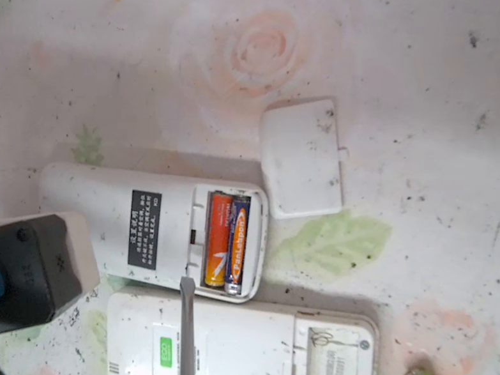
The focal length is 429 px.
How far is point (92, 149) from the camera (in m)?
0.251
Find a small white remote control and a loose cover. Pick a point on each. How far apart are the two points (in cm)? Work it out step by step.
Small white remote control: pixel (111, 223), depth ≈ 23.0 cm
Loose cover: pixel (303, 156), depth ≈ 20.5 cm
Difference across the image ≈ 10.0 cm
Depth difference = 23.0 − 20.5 = 2.5 cm
Straight-line distance = √(difference across the image² + depth difference²) = √(10.0² + 2.5²) = 10.3 cm
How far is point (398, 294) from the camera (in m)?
0.195
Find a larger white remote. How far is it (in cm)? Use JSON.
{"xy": [236, 357], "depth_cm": 21.0}
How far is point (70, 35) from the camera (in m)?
0.249
